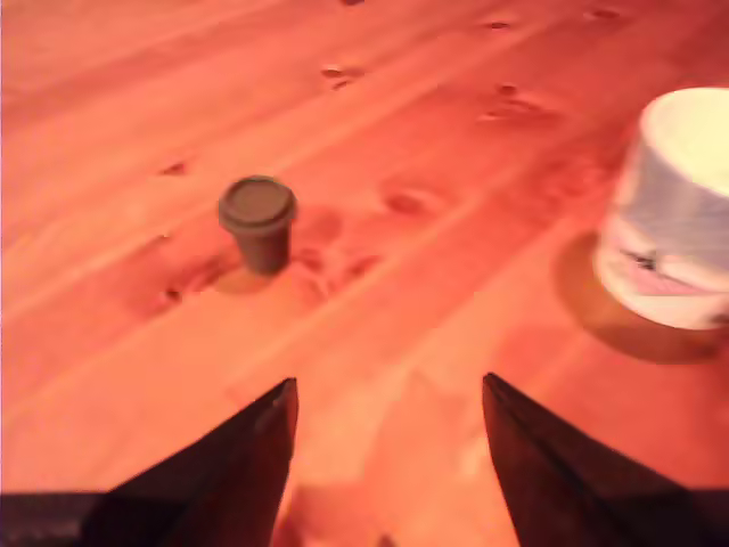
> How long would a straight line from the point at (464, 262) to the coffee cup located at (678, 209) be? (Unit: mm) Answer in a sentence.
The vector from the point at (464, 262) to the coffee cup located at (678, 209) has a length of 99 millimetres.
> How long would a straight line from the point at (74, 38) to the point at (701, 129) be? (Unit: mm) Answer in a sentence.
The vector from the point at (74, 38) to the point at (701, 129) has a length of 437 millimetres.
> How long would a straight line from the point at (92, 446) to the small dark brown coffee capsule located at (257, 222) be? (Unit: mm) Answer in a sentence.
The vector from the point at (92, 446) to the small dark brown coffee capsule located at (257, 222) has a length of 111 millimetres.
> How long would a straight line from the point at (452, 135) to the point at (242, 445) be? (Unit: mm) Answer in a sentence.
The vector from the point at (452, 135) to the point at (242, 445) has a length of 288 millimetres.
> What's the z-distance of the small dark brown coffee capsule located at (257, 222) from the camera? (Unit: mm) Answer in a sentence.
Looking through the camera, the small dark brown coffee capsule located at (257, 222) is about 232 millimetres away.
